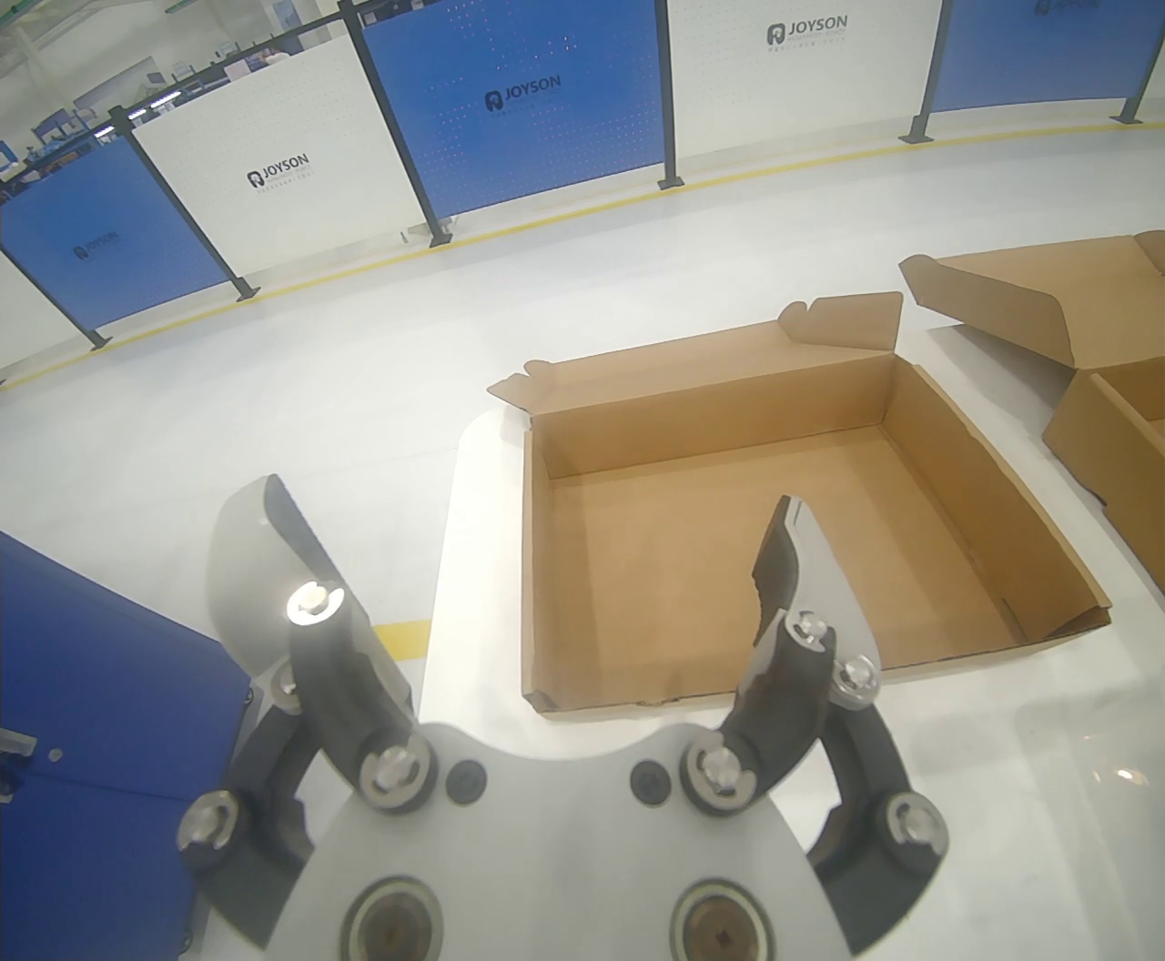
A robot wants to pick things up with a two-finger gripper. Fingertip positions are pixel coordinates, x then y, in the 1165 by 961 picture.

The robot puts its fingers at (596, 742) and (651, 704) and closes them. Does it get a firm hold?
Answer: No

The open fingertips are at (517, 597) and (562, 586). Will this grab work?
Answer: Yes

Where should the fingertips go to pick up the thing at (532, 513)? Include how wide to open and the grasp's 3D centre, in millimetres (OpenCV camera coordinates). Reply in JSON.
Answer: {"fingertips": [[513, 602], [563, 570]], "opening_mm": 42, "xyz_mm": [-18, 75, 308]}

